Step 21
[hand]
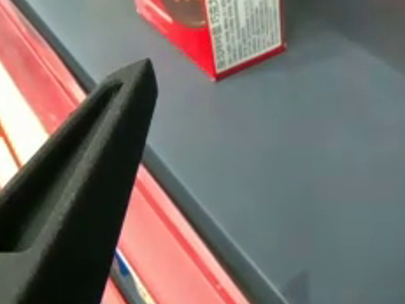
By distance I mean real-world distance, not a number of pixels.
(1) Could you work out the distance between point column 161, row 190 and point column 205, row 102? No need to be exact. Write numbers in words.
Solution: Fifty-four millimetres.
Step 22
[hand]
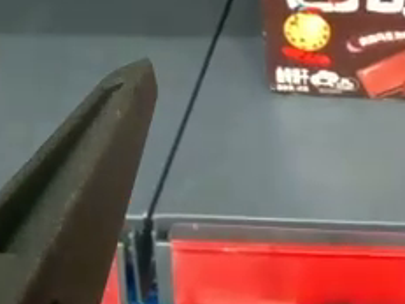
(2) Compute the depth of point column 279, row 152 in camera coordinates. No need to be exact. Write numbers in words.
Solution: Two hundred forty-eight millimetres.
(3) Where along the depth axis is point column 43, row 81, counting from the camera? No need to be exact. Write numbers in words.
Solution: Three hundred five millimetres.
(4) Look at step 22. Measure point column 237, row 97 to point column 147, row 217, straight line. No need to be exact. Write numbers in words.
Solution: Seventy-two millimetres.
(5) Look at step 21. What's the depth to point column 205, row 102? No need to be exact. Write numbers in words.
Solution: Two hundred eighty millimetres.
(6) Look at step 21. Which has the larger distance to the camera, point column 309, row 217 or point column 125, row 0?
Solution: Point column 125, row 0.
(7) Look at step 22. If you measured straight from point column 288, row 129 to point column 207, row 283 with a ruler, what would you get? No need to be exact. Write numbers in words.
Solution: Seventy-three millimetres.
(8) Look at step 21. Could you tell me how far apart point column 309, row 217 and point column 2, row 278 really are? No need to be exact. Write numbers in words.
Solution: One hundred fifty-six millimetres.
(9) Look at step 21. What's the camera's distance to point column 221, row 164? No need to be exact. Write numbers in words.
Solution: Two hundred fifty millimetres.
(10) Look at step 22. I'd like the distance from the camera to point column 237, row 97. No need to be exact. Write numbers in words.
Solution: Two hundred seventy-four millimetres.
